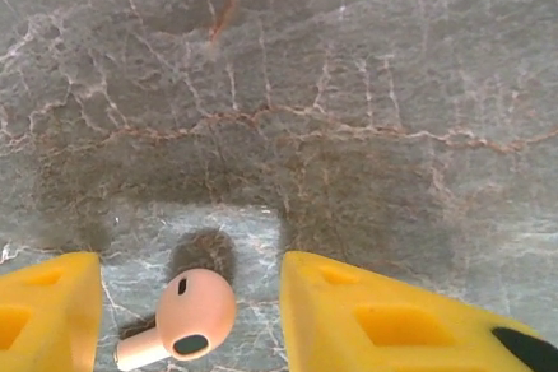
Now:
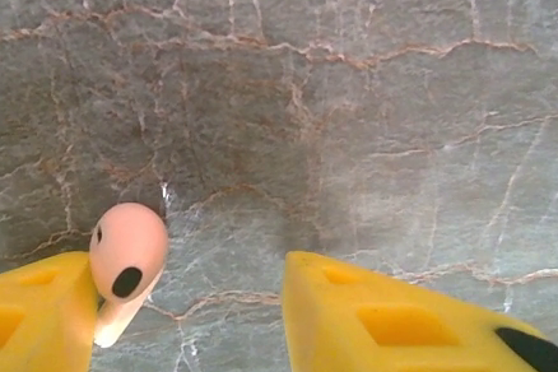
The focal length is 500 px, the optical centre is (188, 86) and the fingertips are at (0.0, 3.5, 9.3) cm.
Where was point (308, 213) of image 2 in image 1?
[455, 290]
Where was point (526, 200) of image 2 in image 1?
out of view
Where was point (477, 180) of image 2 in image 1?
out of view
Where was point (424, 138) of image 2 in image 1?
out of view
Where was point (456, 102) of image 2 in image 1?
out of view
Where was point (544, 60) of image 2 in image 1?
out of view
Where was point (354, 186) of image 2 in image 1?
[505, 265]
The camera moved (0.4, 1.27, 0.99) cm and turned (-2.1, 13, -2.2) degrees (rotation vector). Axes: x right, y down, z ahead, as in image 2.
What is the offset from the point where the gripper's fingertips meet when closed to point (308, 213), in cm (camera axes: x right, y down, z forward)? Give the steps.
In image 1: (455, 290)
Lens distortion: small
Without the rotation = (455, 290) rotated by (2.1, -13, 2.2) degrees = (314, 260)
Parallax in y = 260 - 213 = 47 px
Pixels from centre = 260 - 86 = 174 px
Depth = (focal length × move down - pixels from centre × move ahead) / parallax = (500 × 1.27 - 174 × 0.99) / 47 = (635 - 172.26) / 47 = 462.74 / 47 = 9.8 cm
Right of the camera = (x - centre x) × depth / focal length = (308 - 188) × 9.8 / 500 = 2.4 cm
Down from the camera = (y - centre y) × depth / focal length = (213 - 86) × 9.8 / 500 = 2.5 cm
Offset = (right, down, depth) - fingertips = (2.4, 2.5, 9.8) - (0.0, 3.5, 9.3) = (2.4, -1.0, 0.5) cm
If I closed now, would that point be between the fingertips? maybe
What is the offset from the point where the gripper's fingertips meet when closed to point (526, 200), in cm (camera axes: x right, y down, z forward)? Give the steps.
In image 1: out of view, so can't triangulate
Estimated depth ≈ 10.2 cm
Right of the camera = (x - centre x) × depth / focal length = (526 - 188) × 10.2 / 500 = 6.9 cm
Down from the camera = (y - centre y) × depth / focal length = (200 - 86) × 10.2 / 500 = 2.3 cm
Offset = (right, down, depth) - fingertips = (6.9, 2.3, 10.2) - (0.0, 3.5, 9.3) = (6.9, -1.2, 0.9) cm
If I closed now, would that point be between the fingertips? no
